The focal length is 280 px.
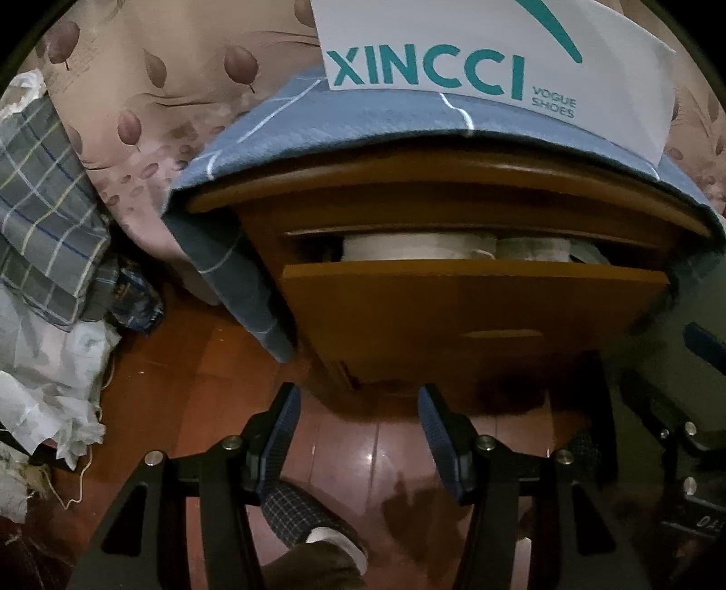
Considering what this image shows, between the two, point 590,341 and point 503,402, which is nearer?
point 590,341

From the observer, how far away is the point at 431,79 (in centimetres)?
15.0

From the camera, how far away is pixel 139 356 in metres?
0.656

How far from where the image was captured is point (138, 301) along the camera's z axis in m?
0.623

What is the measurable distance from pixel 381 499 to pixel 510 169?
50.3cm

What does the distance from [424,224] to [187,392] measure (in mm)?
660

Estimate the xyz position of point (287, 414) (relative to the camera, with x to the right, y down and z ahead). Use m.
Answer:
(-0.027, 0.039, 0.099)

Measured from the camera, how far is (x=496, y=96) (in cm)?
13.7

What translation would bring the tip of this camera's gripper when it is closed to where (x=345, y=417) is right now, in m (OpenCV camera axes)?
(-0.024, 0.168, 0.377)

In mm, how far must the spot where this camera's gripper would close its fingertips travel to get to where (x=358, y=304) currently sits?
96

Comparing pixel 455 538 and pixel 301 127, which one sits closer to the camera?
pixel 301 127

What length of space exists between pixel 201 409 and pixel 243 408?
4.76 inches

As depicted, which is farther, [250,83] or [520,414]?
[520,414]

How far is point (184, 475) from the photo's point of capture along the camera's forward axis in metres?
0.062

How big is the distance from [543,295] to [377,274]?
0.134 m

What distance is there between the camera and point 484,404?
47.9 centimetres

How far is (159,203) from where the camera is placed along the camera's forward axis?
44.2 cm

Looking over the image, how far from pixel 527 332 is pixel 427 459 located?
32.1 cm

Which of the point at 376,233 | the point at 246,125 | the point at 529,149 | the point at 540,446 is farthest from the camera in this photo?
the point at 540,446

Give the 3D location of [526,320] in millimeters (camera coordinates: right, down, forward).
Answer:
(151, 8, 220)

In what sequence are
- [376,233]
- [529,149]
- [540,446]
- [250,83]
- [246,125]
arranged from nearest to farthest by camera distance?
1. [529,149]
2. [246,125]
3. [376,233]
4. [250,83]
5. [540,446]

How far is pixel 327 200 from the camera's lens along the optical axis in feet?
0.577

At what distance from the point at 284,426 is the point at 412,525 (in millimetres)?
448

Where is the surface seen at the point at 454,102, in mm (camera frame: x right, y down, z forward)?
(62, -135, 135)

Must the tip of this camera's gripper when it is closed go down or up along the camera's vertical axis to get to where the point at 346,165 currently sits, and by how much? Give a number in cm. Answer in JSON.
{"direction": "up", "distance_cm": 10.5}

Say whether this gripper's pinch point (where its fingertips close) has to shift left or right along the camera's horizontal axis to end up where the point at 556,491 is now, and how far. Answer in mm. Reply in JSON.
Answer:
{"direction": "right", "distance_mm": 54}

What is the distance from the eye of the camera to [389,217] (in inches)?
7.28
